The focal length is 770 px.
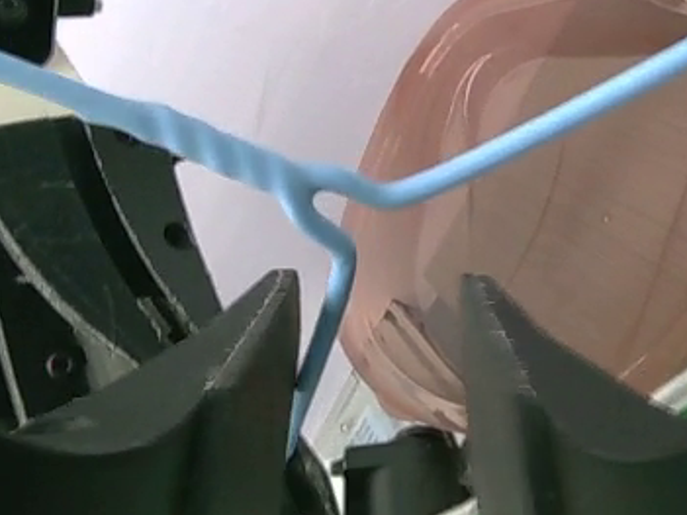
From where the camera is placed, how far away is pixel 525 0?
604mm

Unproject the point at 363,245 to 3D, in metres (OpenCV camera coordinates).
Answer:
(0.018, -0.011, 0.691)

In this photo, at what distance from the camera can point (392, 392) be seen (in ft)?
1.82

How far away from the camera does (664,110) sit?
54.6cm

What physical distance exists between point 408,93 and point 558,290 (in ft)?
0.79

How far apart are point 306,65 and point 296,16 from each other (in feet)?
0.14

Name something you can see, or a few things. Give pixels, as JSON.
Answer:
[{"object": "hanger wire", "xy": [331, 292]}]

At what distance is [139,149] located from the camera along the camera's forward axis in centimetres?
20.4

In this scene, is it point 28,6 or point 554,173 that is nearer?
point 28,6

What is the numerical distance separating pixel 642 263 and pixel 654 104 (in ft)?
0.41

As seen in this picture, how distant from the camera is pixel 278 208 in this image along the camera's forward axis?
72.8 centimetres

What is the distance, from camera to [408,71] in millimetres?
711

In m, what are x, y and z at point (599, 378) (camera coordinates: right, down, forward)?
(0.032, 0.015, 0.094)

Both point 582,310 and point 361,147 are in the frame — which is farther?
point 361,147

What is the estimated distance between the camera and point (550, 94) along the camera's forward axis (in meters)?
0.66

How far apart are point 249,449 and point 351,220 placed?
0.60 metres

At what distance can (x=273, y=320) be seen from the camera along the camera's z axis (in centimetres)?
12.0

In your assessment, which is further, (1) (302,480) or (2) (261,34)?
(2) (261,34)
